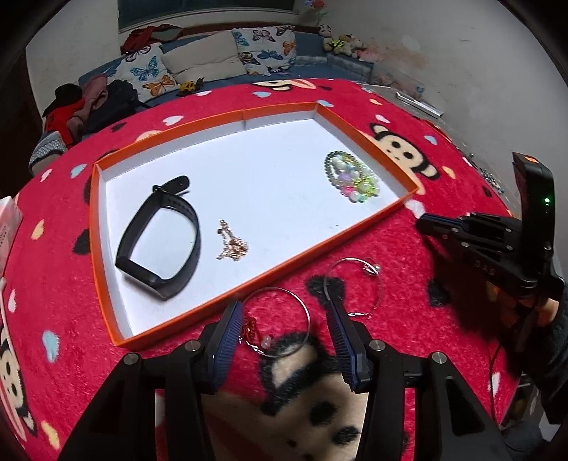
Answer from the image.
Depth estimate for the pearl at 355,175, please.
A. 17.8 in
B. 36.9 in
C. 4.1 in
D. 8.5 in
D
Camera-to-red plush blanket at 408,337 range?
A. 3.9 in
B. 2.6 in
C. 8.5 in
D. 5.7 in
D
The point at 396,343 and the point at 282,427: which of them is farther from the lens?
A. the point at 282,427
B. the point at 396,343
B
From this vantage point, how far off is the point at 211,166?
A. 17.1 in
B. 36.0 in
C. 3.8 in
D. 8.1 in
D
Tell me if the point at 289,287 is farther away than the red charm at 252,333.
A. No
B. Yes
B
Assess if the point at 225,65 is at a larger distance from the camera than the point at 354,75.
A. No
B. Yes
A
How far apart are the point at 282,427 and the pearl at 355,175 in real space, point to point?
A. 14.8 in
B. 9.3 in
B
